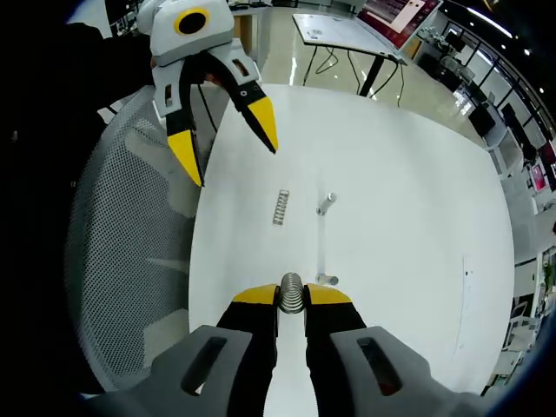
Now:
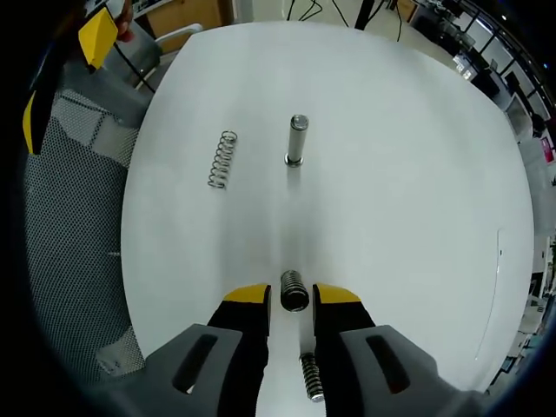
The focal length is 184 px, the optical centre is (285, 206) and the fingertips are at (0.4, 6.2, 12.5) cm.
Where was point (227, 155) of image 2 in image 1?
[283, 205]
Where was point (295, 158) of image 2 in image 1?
[323, 210]
